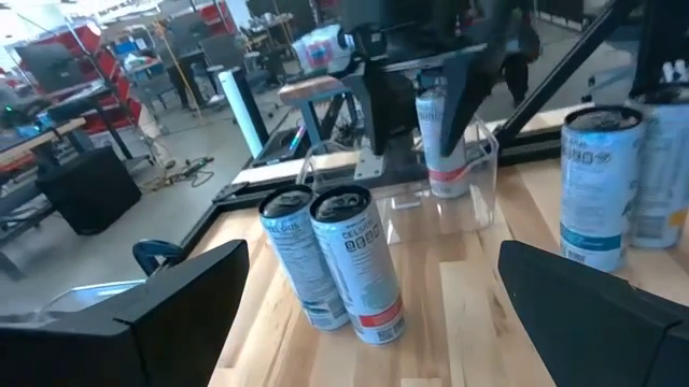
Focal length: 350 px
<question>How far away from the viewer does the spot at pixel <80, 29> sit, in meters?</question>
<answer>3.63 m</answer>
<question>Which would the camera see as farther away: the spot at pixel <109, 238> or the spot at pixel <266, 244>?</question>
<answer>The spot at pixel <109, 238></answer>
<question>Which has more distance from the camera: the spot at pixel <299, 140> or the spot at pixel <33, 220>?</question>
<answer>The spot at pixel <33, 220></answer>
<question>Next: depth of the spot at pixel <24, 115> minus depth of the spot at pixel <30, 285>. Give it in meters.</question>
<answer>0.64 m</answer>
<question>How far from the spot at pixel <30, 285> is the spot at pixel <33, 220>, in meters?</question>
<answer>0.67 m</answer>
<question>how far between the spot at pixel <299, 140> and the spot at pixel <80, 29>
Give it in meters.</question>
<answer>3.41 m</answer>
